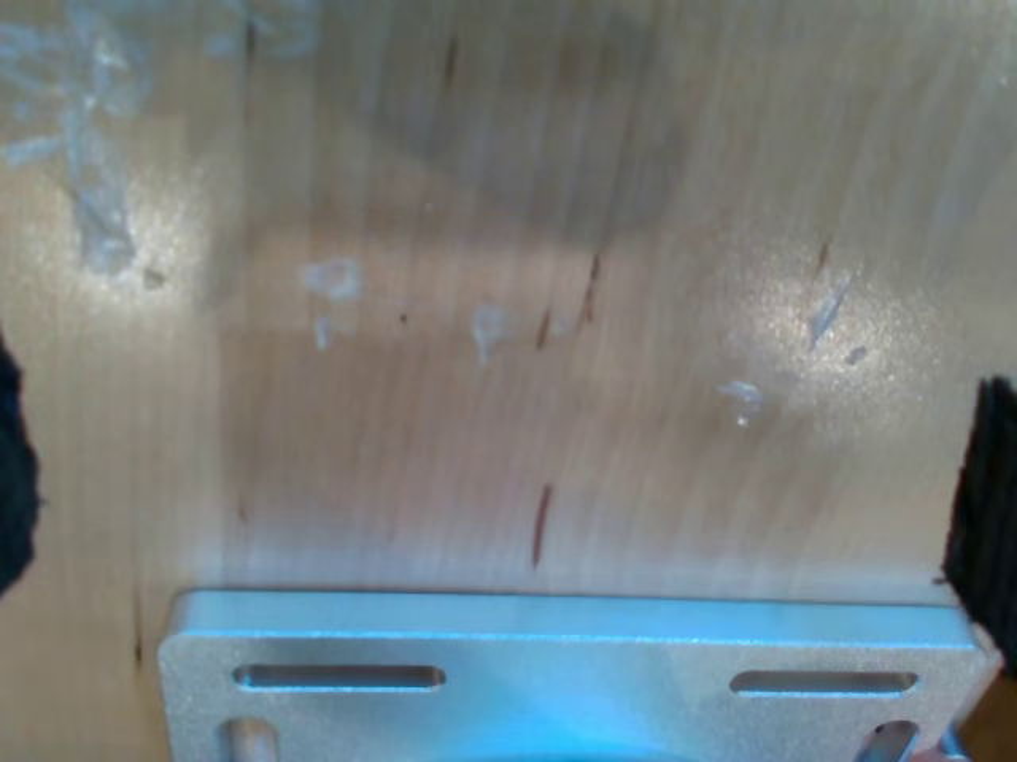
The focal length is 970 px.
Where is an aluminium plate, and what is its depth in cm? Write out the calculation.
Pixel: (571, 673)
Edges: (161, 675), (986, 675)
Size in pixels = 986 - 161 = 825 px
Real size ~ 13.0 cm
Distance = focal length * real size / size in pixels = 970 * 13.0 / 825 = 15.3 cm
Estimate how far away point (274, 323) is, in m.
0.121
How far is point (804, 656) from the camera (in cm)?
15.3
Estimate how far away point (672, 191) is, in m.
0.115
